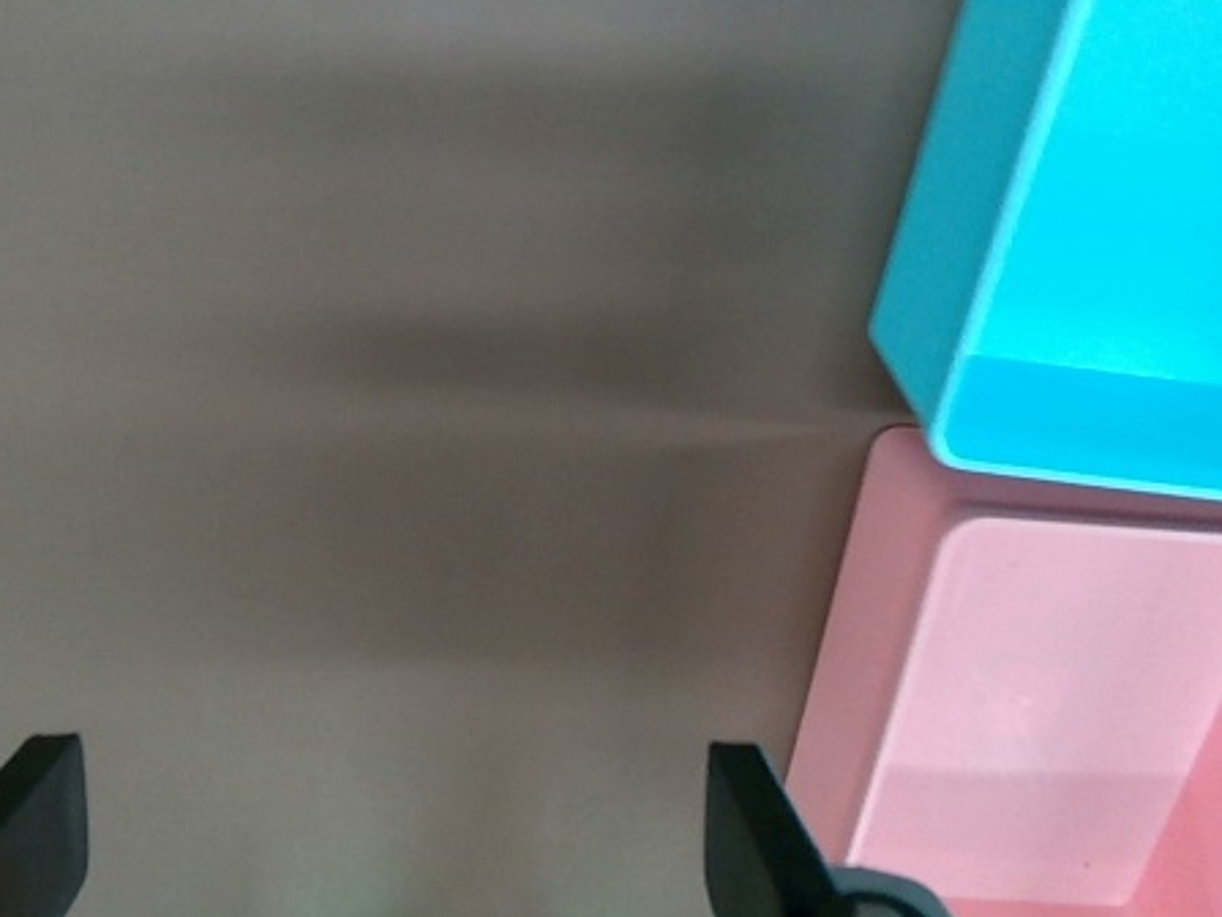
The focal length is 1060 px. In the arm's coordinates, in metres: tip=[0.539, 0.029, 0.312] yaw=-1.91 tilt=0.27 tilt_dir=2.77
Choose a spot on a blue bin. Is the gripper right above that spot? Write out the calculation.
Blue bin: at (1108, 309)
Where the gripper would land: (447, 247)
Error right in the image ~ 0.296 m
Error up in the image ~ -0.032 m
Image right, in the arm's axes = (cos(yaw), sin(yaw)) = (cos(-1.91), sin(-1.91)) = (-0.333, -0.943)
Image up, in the arm's axes = (-sin(yaw), cos(yaw)) = (0.943, -0.333)
Move = error right * image right + error up * image up = 0.296 * (-0.333, -0.943) + (-0.032) * (0.943, -0.333) = (-0.129, -0.268) m
New position = tip + move = (0.539, 0.029) + (-0.129, -0.268) = (0.410, -0.239) m
Distance to move = sqrt((-0.129)**2 + (-0.268)**2) = 0.297 m
Lined up (within 0.02 m)? 0.297 >= 0.02, so no
